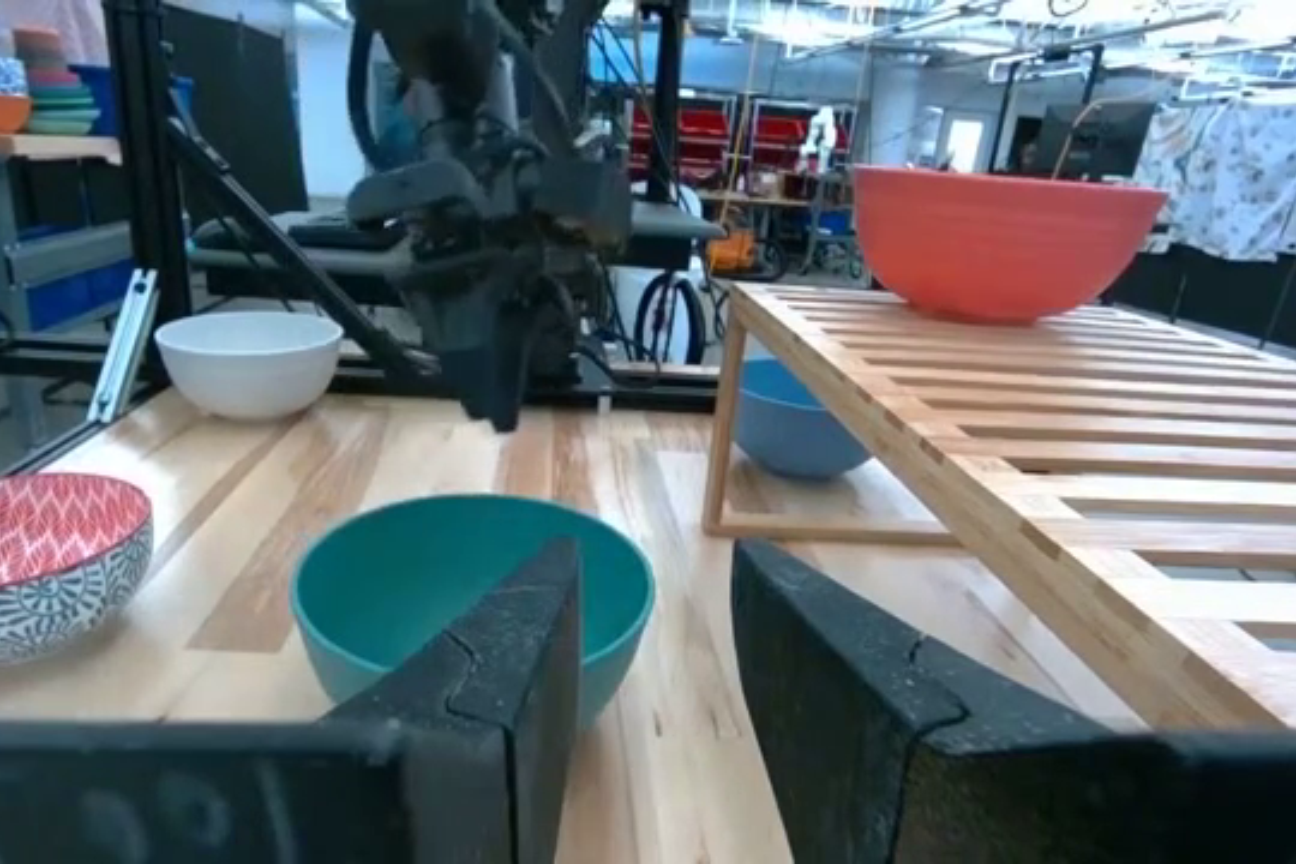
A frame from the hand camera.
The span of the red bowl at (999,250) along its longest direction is 123 millimetres.
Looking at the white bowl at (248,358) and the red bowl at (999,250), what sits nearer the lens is the red bowl.
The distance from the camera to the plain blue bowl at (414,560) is 375 millimetres.
